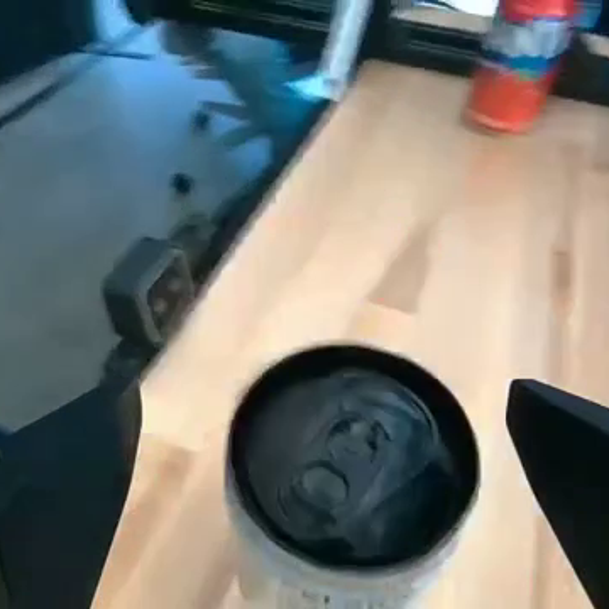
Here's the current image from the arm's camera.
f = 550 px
The horizontal offset in the image from the tool tip to the red canned beverage near [525, 43] is 18.0 cm to the right.
The approach depth from the fingertips to the red canned beverage near [525, 43] is about 38.8 cm.
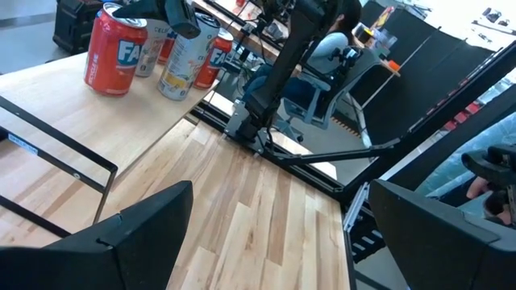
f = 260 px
The horizontal offset in the image from the tool tip to the can near [190, 49] is 12.3 cm to the left.
The approach depth from the fingertips to the can near [190, 49] is about 35.2 cm.
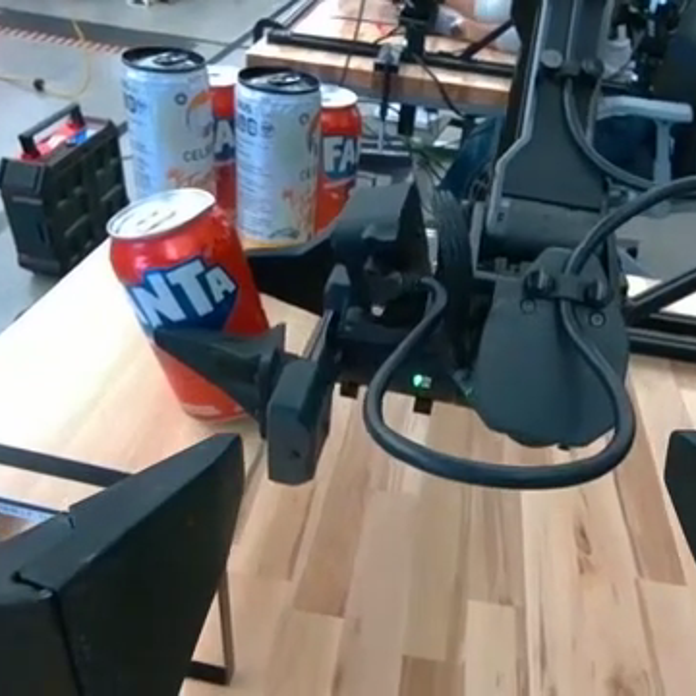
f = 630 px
The horizontal offset in the image from the tool tip to the tall can near [165, 87] is 16.6 cm to the left.
The approach depth from the fingertips to the orange can near [337, 116] is about 42.1 cm.
